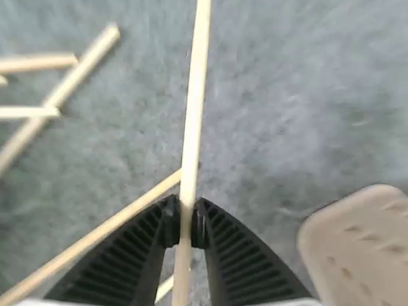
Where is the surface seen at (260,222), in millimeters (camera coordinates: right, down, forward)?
(37, 45, 215)

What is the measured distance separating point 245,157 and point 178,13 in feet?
0.325

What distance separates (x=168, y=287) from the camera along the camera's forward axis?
0.668ft

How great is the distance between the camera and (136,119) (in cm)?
20.1

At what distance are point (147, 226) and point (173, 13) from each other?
0.144m

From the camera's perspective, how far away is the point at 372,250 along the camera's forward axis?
6.52 inches

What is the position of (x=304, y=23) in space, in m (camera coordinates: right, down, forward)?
(0.065, -0.084, 0.213)

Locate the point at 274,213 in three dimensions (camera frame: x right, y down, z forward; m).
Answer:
(0.046, 0.040, 0.215)

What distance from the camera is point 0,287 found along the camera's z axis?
19.6 cm

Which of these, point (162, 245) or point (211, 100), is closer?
point (162, 245)

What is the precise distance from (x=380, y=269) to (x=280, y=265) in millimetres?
89

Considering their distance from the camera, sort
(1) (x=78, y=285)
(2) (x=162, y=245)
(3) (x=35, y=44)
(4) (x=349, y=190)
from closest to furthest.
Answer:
1. (1) (x=78, y=285)
2. (2) (x=162, y=245)
3. (3) (x=35, y=44)
4. (4) (x=349, y=190)

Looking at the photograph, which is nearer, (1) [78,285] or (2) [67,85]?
(1) [78,285]

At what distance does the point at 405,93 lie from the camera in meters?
0.221

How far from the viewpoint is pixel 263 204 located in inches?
8.43

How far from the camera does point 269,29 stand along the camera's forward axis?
21.0 cm

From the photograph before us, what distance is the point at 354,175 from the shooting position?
0.221 meters

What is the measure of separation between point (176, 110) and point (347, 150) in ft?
0.381

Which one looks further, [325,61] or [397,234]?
[325,61]

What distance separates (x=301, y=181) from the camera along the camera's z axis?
21.7 centimetres

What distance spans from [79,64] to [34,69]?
0.084 feet

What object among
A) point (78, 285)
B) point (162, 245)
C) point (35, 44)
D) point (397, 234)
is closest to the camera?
point (78, 285)

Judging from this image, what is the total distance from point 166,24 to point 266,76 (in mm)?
71
